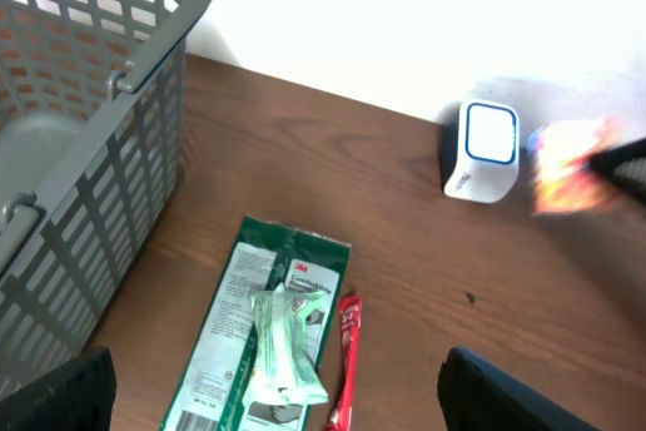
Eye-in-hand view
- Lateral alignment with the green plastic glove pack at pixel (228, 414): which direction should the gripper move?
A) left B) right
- A
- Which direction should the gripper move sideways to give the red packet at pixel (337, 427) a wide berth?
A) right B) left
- B
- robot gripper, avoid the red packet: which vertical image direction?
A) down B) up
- B
